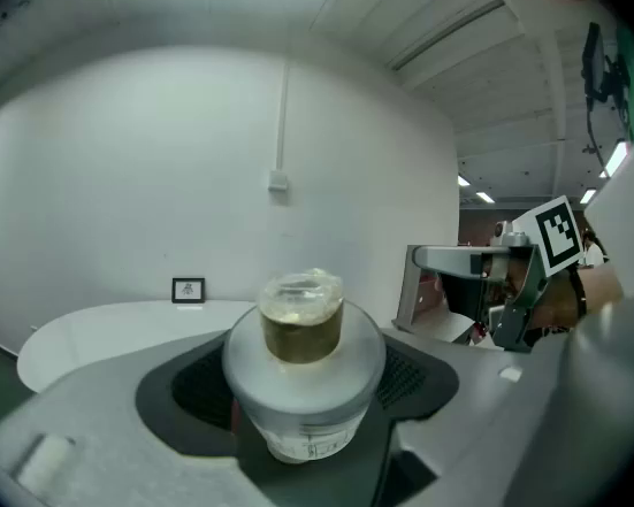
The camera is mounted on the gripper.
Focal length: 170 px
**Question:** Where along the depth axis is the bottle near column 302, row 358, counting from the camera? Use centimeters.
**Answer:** Approx. 7.7 cm.

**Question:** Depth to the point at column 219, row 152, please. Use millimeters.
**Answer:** Approx. 677 mm.

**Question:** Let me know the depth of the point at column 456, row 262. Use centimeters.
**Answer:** Approx. 15.6 cm.

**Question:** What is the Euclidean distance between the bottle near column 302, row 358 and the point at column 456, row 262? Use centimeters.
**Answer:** Approx. 17.6 cm.

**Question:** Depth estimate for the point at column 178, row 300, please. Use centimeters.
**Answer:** Approx. 64.6 cm.

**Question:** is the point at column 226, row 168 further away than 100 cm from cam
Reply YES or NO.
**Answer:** NO.

